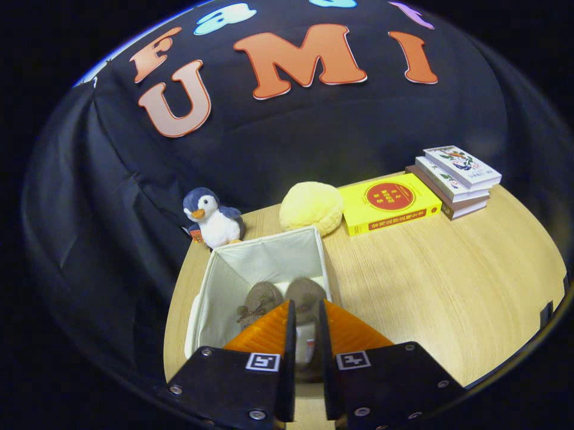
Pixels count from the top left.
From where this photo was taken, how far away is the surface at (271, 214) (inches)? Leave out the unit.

24.5

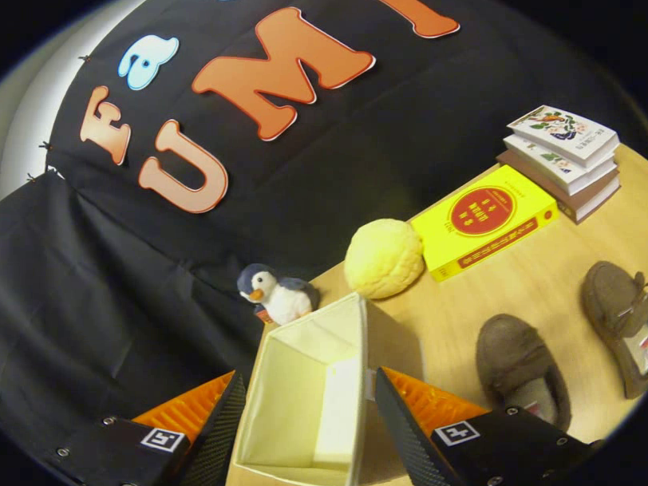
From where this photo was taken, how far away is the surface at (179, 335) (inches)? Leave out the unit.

32.7

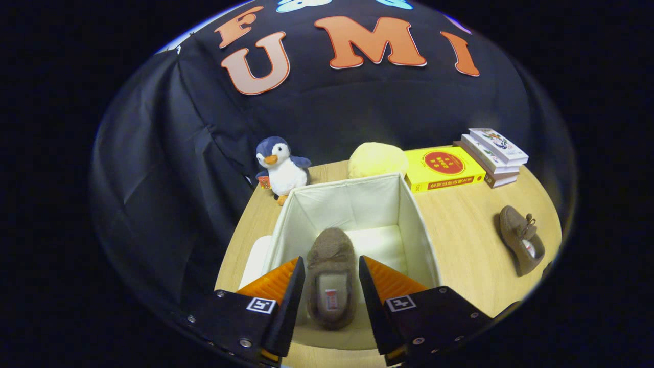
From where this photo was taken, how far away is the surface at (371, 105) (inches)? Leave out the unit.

20.3

